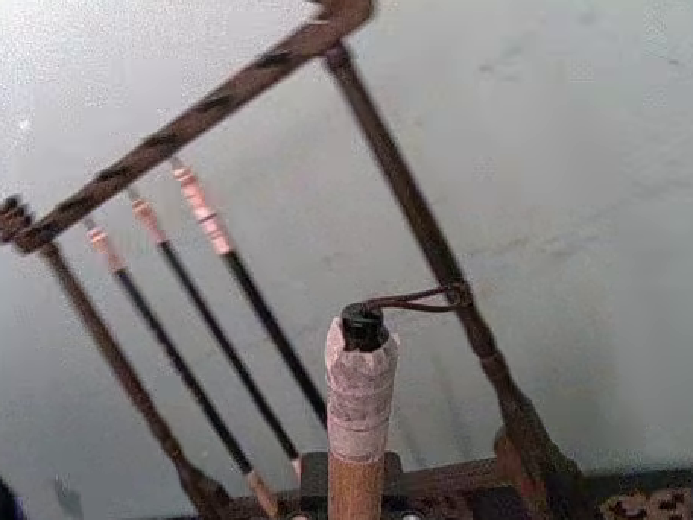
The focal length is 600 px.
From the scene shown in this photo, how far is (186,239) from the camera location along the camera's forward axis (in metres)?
0.504

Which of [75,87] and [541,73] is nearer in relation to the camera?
[541,73]

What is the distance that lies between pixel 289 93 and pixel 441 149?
0.110m

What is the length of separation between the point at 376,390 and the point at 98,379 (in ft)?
2.068

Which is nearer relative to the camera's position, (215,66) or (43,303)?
(215,66)

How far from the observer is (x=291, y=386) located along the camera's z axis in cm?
53.0

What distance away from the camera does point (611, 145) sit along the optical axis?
33.8 centimetres

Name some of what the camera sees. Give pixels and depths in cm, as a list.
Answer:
- handle [357,446]: 12.2 cm

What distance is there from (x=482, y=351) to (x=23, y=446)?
770 mm

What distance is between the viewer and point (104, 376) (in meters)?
0.653

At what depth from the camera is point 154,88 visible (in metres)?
0.454

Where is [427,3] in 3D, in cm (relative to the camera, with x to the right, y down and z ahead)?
(4.6, -14.6, 34.6)

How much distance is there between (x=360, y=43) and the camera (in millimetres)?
371

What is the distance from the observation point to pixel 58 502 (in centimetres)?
84.4

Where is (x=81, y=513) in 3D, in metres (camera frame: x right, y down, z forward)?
(-0.380, 0.363, 0.826)

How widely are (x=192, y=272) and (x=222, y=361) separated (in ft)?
0.302

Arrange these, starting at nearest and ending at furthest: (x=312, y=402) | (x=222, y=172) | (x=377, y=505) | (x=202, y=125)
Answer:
(x=377, y=505)
(x=202, y=125)
(x=312, y=402)
(x=222, y=172)

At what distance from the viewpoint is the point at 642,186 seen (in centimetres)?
34.1
